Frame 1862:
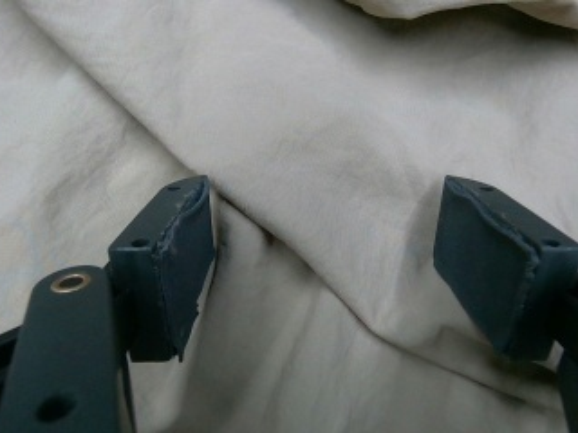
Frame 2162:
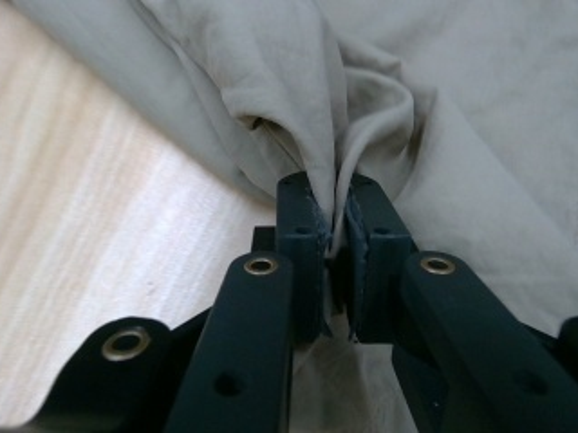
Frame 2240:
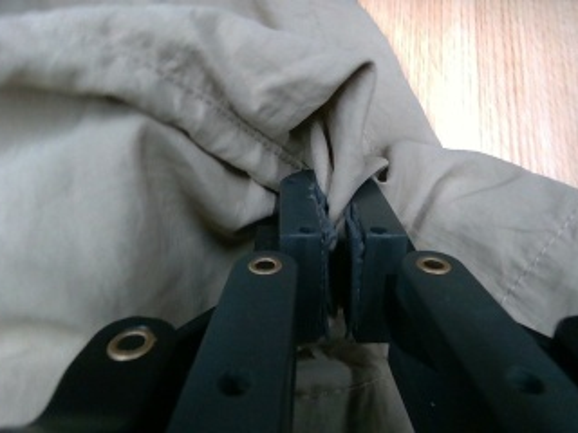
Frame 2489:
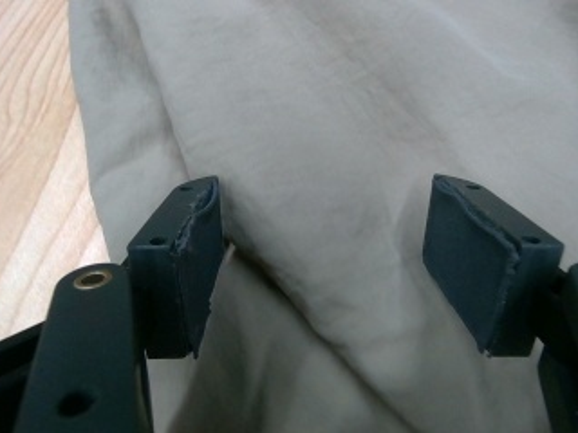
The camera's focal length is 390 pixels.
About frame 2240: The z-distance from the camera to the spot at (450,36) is 13 centimetres.
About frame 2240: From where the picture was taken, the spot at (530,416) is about 5 centimetres away.
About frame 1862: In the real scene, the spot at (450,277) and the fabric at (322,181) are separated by 5 centimetres, point to point.
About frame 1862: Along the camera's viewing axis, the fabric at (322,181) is 12 centimetres out.
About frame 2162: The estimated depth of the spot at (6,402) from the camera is 13 centimetres.
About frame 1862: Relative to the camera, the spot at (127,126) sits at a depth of 15 centimetres.
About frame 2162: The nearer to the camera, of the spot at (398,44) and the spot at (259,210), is the spot at (259,210).
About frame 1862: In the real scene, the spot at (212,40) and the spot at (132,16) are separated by 3 centimetres, point to point.
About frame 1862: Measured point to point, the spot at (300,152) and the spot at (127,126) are 7 centimetres apart.
